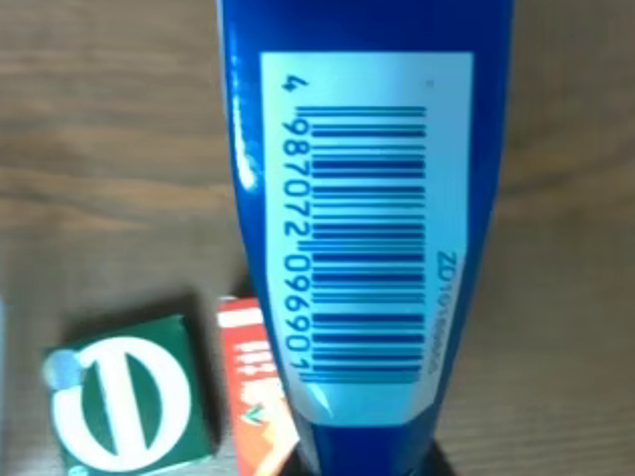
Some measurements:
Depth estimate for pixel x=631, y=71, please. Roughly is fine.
About 33 centimeters from the camera.
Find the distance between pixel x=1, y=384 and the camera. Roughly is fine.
Pixel x=1, y=384 sits about 31 centimeters away.
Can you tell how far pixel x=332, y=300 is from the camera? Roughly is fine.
Estimated at 6 centimeters.
